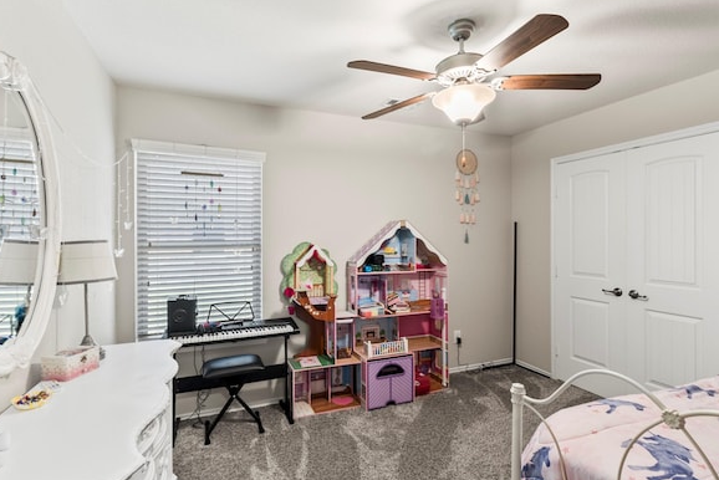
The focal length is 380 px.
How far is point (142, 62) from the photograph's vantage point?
244 centimetres

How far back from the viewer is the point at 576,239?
358 centimetres

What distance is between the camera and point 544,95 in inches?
119

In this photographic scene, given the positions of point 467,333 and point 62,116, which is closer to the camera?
point 62,116

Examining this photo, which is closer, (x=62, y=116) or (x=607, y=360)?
(x=62, y=116)

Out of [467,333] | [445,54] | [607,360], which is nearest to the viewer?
[445,54]

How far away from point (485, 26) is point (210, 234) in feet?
7.84

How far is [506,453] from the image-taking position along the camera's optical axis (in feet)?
8.04

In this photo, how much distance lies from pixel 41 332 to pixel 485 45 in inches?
101

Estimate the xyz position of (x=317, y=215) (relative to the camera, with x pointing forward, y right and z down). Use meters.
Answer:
(3.41, -0.37, -0.22)

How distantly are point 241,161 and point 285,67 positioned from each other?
3.02ft

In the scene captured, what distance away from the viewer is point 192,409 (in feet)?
9.69

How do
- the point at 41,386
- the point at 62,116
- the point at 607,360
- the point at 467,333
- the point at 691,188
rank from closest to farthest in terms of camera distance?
1. the point at 41,386
2. the point at 62,116
3. the point at 691,188
4. the point at 607,360
5. the point at 467,333

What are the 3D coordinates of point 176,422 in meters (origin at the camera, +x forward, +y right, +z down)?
(2.83, -1.36, 1.35)

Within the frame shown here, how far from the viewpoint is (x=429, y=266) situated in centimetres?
367

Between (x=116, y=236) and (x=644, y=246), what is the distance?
404 cm

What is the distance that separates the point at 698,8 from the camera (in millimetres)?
1877

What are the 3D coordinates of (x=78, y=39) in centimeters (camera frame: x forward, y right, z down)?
(203, -148, -106)

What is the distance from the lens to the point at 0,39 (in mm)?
1301

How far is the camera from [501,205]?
13.9ft

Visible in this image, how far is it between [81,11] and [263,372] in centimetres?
233

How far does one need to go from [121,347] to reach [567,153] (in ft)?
12.8

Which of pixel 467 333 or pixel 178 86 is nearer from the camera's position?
pixel 178 86
